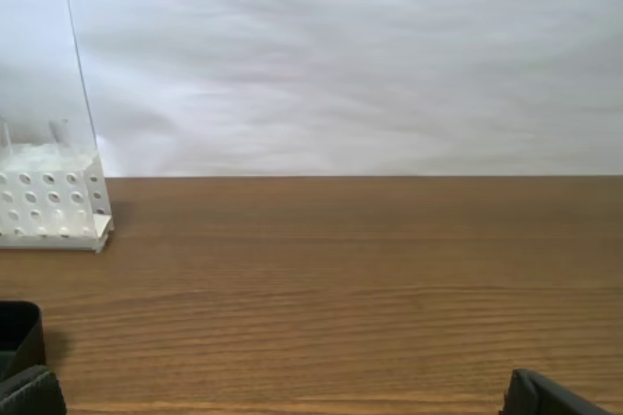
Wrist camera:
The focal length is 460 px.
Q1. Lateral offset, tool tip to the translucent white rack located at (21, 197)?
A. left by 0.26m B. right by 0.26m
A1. A. left by 0.26m

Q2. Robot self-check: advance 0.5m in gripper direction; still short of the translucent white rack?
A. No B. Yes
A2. A. No

